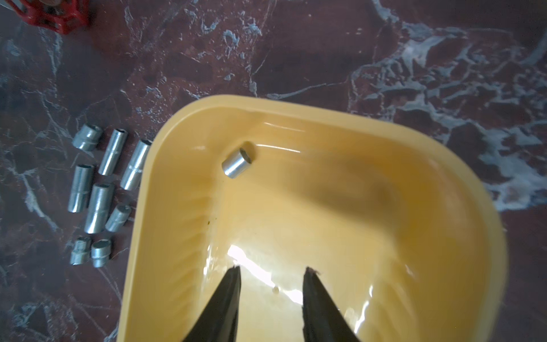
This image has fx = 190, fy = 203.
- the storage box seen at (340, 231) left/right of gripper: right
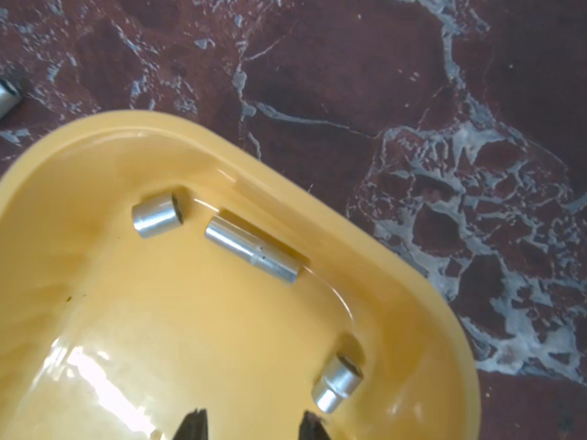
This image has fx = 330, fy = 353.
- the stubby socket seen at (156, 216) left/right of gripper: left
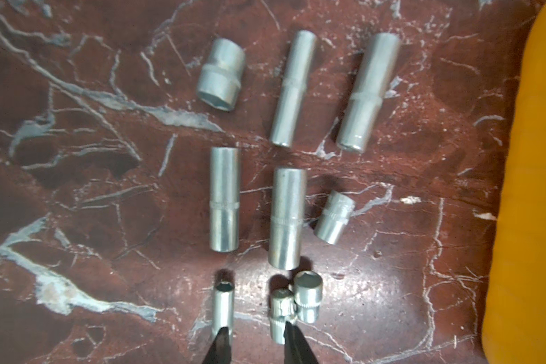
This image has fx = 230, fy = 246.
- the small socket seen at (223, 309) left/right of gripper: left
